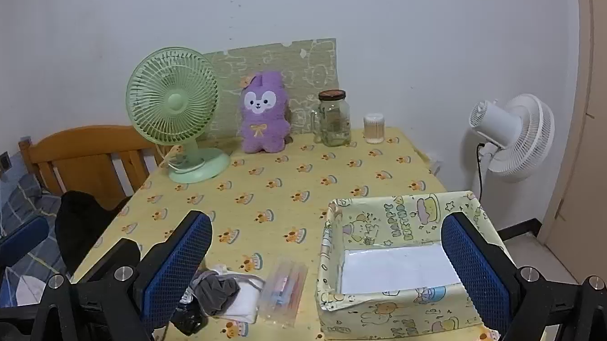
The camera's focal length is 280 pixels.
Q1. Which way, right or left in the camera's view, would the purple plush toy move if kicked on the side turned away from the white fan at pixel (517, 130)?
[A] right
[B] left
A1. A

Q2. If the picture were gradually cropped from its left side, which of the white fan at pixel (517, 130) or the purple plush toy would survive longer?
[A] the purple plush toy
[B] the white fan
A2. B

Q3. After a left-right mirror of this image, would the green desk fan at pixel (173, 95) sit in the right or left half?
[A] left
[B] right
A3. B

Q4. With pixel x increasing to the right, is the image centre's x minus the green desk fan at pixel (173, 95)'s x-coordinate positive or negative?
[A] positive
[B] negative
A4. A

